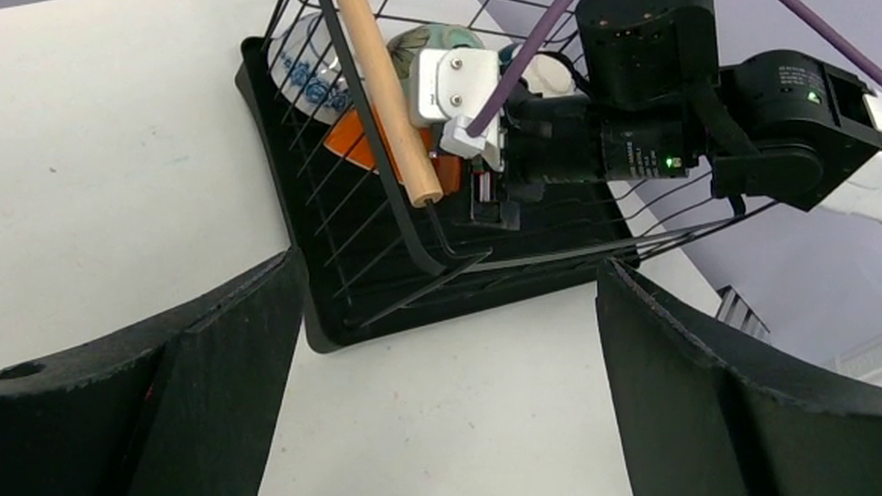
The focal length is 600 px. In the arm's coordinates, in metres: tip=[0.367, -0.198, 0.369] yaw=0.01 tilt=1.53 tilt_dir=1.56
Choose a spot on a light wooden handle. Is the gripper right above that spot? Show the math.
Light wooden handle: pixel (420, 179)
Spot straight below the gripper: (183, 492)
Error right in the picture ≈ 0.043 m
Error up in the picture ≈ 0.126 m
Picture right, in the arm's axes = (cos(yaw), sin(yaw)) = (cos(0.01), sin(0.01)) = (1.000, 0.010)
Picture up, in the arm's axes = (-sin(yaw), cos(yaw)) = (-0.010, 1.000)
Move = error right · picture right + error up · picture up = 0.043 · (1.000, 0.010) + 0.126 · (-0.010, 1.000) = (0.042, 0.126) m
Target = tip + move = (0.367, -0.198) + (0.042, 0.126) = (0.409, -0.072) m
Length of the move = √(0.042² + 0.126²) = 0.133 m
Lined up (within 0.02 m)? 0.133 ≥ 0.02, so no
